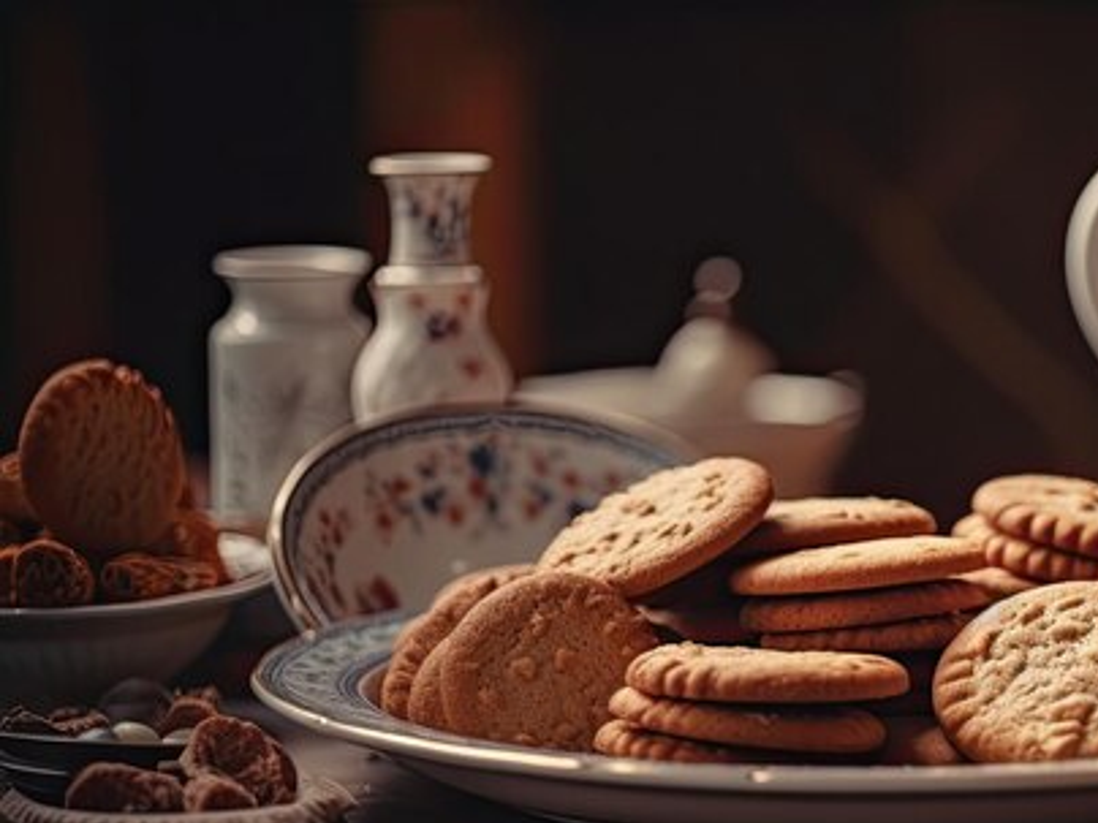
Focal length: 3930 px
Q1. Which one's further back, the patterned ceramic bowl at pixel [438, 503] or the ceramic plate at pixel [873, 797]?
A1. The patterned ceramic bowl.

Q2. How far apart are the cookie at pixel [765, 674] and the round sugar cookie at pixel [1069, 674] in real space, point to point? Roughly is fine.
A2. 3 inches.

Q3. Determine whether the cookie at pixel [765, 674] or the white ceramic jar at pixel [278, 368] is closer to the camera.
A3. The cookie.

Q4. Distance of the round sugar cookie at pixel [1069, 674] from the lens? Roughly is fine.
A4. 39 inches.

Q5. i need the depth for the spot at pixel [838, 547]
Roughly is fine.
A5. 41 inches.

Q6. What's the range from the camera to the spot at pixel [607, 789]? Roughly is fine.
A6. 38 inches.

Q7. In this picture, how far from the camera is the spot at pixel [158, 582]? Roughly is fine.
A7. 44 inches.

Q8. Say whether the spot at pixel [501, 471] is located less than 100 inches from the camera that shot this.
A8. Yes.

